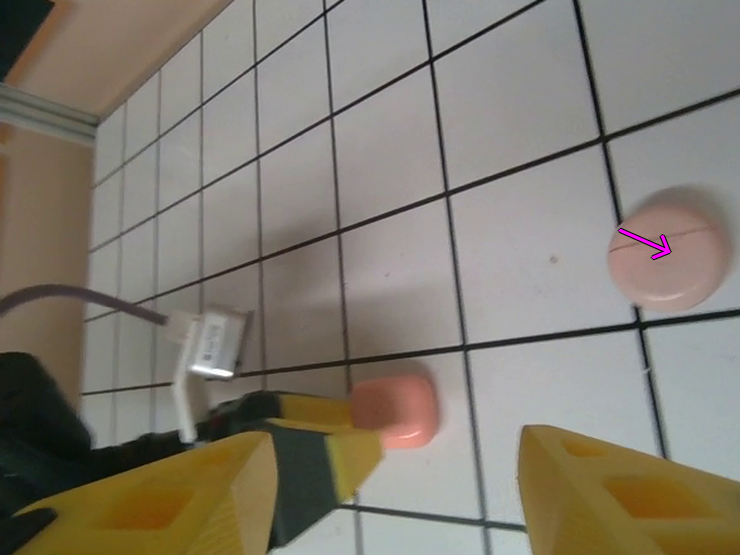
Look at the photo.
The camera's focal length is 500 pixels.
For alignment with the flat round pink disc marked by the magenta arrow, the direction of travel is right.
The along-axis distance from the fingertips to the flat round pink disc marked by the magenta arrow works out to 133 mm.
